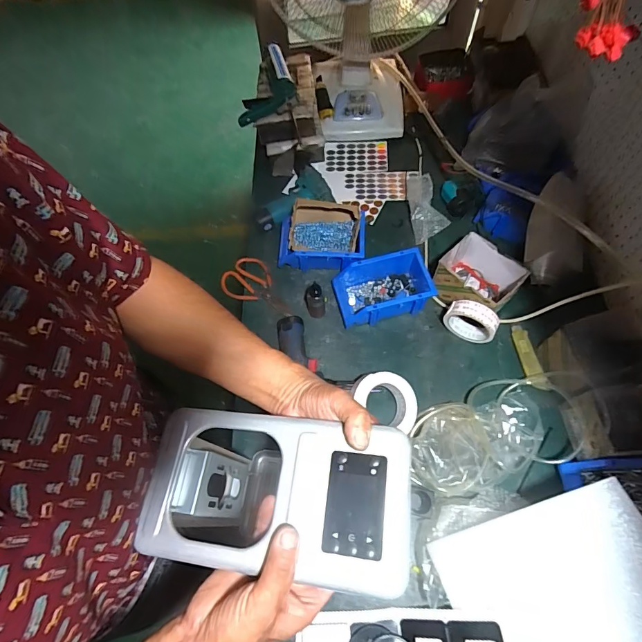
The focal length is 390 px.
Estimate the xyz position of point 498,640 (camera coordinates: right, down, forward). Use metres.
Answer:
(0.236, 0.425, 0.517)

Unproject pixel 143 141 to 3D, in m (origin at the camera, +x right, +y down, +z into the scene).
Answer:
(-0.955, -0.966, 2.095)

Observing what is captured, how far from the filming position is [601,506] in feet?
1.65

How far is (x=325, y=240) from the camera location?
32.79 inches

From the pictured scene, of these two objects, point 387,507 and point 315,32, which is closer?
point 387,507

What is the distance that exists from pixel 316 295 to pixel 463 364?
0.32m

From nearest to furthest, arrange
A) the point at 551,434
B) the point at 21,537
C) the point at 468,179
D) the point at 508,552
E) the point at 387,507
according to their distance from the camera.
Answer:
the point at 21,537 → the point at 387,507 → the point at 508,552 → the point at 551,434 → the point at 468,179

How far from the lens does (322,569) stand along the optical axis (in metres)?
0.33

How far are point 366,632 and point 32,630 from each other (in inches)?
19.73

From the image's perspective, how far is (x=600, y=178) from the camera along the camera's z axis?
2.556ft

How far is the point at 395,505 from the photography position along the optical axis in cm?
34.2

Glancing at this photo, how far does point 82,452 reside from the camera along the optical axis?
0.27 m

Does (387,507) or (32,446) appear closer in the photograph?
(32,446)

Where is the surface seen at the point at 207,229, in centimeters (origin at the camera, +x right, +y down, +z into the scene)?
(-53.9, -43.4, 184.4)

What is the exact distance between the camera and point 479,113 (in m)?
1.00

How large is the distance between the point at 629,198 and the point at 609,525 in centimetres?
57.0

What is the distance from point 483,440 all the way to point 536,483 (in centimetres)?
11.8

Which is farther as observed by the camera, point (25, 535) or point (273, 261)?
point (273, 261)

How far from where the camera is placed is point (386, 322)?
0.81m

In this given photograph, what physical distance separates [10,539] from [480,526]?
0.57 m

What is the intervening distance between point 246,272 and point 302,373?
0.47 meters

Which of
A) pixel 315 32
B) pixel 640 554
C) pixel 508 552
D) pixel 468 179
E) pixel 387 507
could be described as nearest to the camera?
pixel 387 507

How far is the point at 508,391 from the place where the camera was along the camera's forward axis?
0.70 metres
